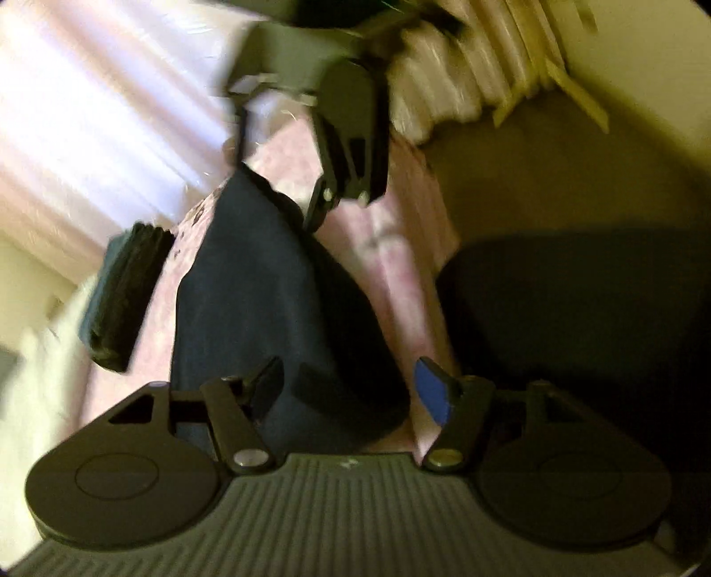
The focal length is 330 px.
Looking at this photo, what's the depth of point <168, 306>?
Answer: 54.9 cm.
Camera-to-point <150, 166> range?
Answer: 115.8 cm.
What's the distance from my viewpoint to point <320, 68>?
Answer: 13.8 cm.
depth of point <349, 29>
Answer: 11.7 cm.
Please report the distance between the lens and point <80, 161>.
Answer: 104.5 cm.
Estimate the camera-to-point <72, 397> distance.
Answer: 66.2 cm.
